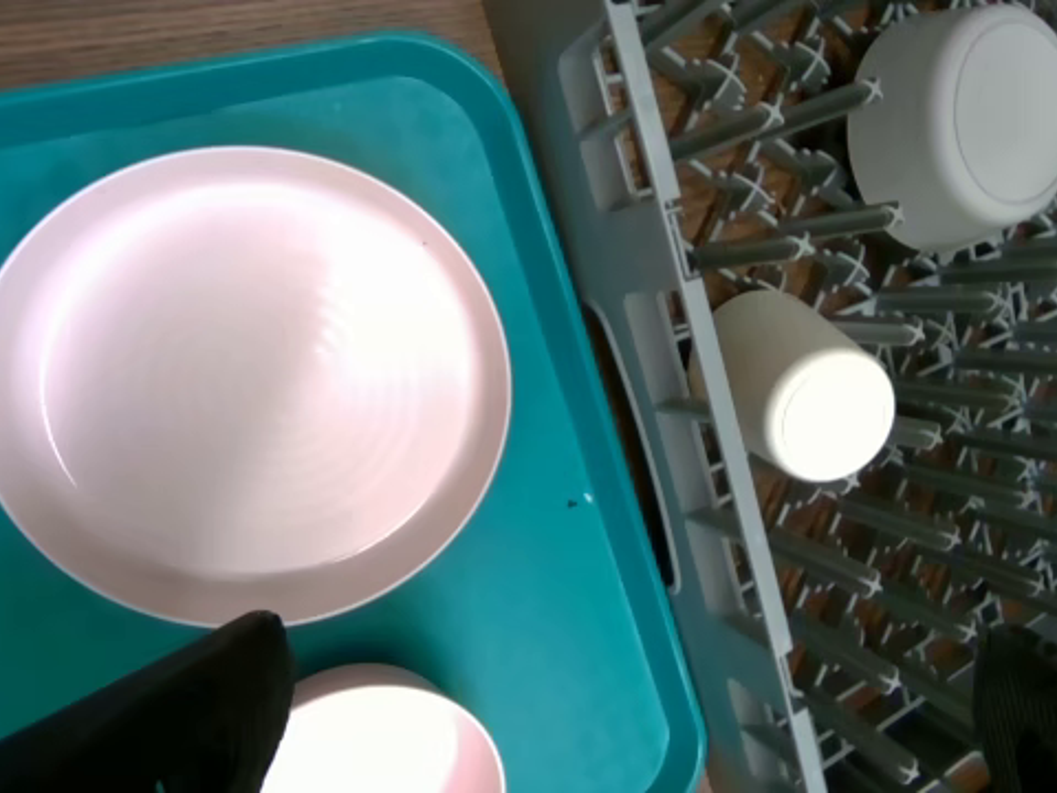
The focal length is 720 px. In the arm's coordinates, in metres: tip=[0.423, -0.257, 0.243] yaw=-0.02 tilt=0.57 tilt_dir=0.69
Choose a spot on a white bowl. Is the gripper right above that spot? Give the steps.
White bowl: at (241, 377)
Where the gripper would land: (393, 426)
Error right in the picture: about -0.058 m
Error up in the picture: about 0.023 m
Picture right, in the arm's axes = (cos(yaw), sin(yaw)) = (cos(-0.02), sin(-0.02)) = (1.000, -0.020)
Picture up, in the arm's axes = (-sin(yaw), cos(yaw)) = (0.020, 1.000)
Move = error right * picture right + error up * picture up = -0.058 * (1.000, -0.020) + 0.023 * (0.020, 1.000) = (-0.058, 0.024) m
New position = tip + move = (0.423, -0.257) + (-0.058, 0.024) = (0.365, -0.233) m
Length of the move = sqrt((-0.058)^2 + 0.024^2) = 0.063 m
Lined up (within 0.02 m)? 0.063 >= 0.02, so no
